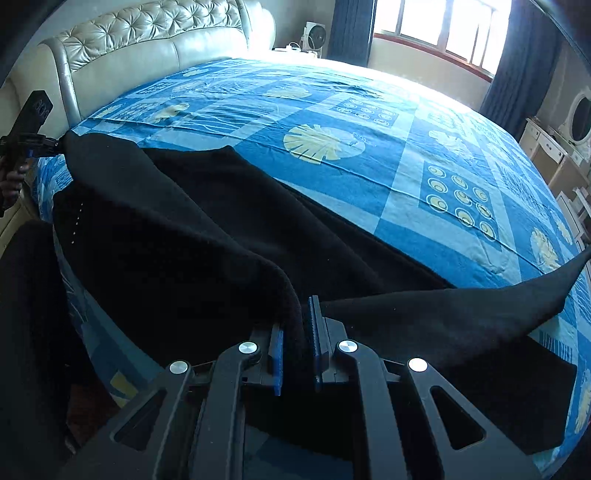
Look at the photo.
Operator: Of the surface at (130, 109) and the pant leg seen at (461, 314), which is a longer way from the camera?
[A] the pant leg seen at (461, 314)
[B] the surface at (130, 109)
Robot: [B]
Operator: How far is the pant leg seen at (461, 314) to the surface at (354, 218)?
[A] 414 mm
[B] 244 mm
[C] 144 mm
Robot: [C]
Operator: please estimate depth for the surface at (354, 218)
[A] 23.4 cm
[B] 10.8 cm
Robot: [A]
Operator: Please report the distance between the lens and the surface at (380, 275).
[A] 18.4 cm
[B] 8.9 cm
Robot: [A]
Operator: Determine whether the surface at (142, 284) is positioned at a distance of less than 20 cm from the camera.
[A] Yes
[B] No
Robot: [A]
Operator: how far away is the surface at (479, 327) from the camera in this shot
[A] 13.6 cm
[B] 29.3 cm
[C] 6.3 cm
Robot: [A]
